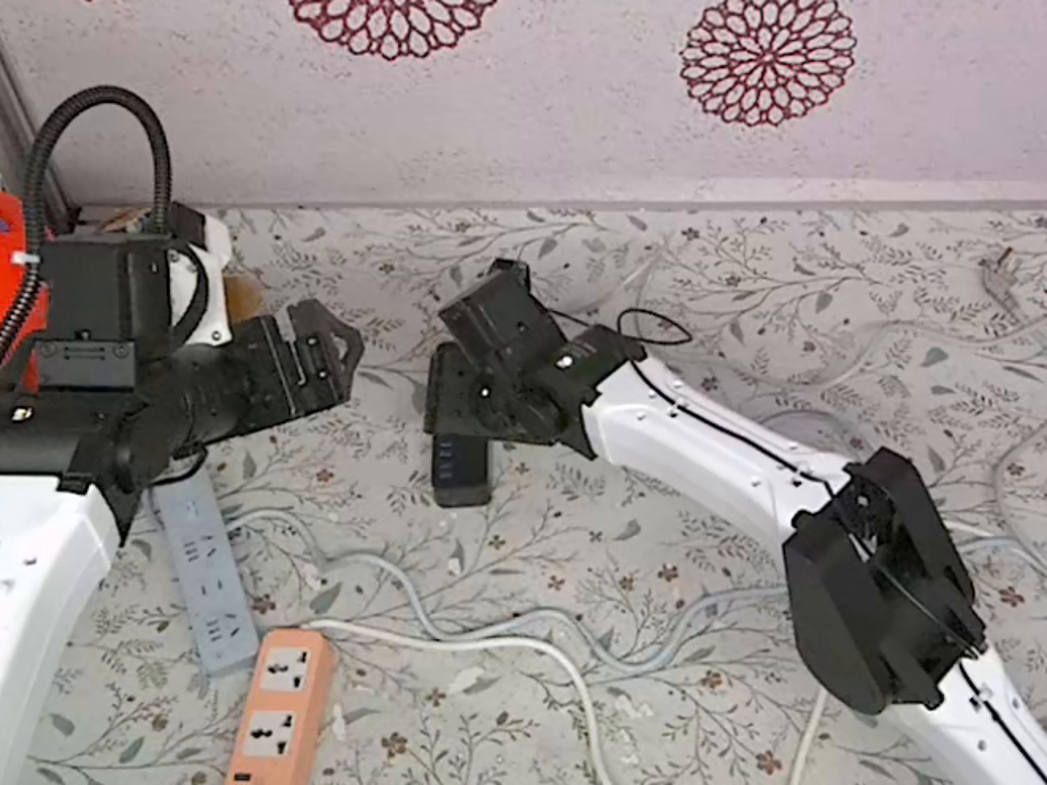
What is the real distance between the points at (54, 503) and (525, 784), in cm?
47.8
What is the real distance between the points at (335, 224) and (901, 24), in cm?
60.0
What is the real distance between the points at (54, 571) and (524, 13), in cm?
75.4
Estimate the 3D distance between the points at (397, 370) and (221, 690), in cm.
33.0
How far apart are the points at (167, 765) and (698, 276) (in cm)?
64.9
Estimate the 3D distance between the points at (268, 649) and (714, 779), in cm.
35.0
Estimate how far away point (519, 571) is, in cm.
97.9
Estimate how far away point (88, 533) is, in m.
0.521
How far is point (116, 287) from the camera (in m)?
0.590
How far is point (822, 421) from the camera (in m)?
1.058
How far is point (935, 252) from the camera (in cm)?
121.2
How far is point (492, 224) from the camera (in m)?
1.239
